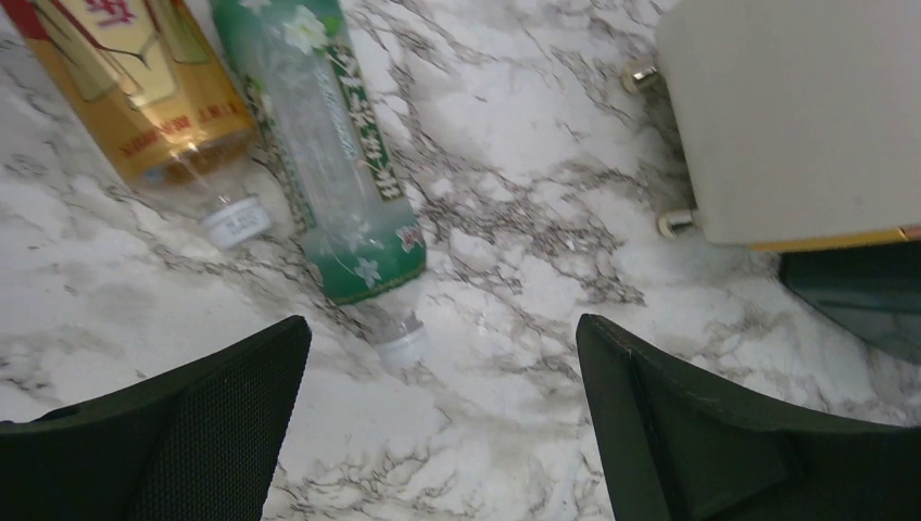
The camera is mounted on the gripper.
**Question:** How far past the fingertips, in the pointing direction, is the red-and-gold labelled bottle at (123, 51)? Reply in plain English.
**Answer:** 4.5in forward.

**Question:** Checking alignment with the red-and-gold labelled bottle at (123, 51): does the arm go left or right? Reply in plain English.
**Answer:** The answer is left.

